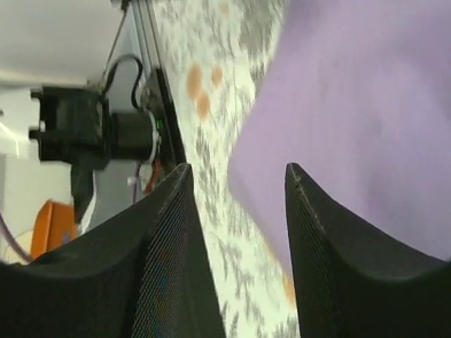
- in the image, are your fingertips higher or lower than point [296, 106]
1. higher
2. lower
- 2
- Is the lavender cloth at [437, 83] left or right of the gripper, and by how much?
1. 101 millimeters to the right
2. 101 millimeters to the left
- 1
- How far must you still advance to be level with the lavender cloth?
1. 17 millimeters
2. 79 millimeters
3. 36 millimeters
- 2
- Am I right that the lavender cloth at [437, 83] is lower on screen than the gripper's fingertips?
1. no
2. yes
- 1
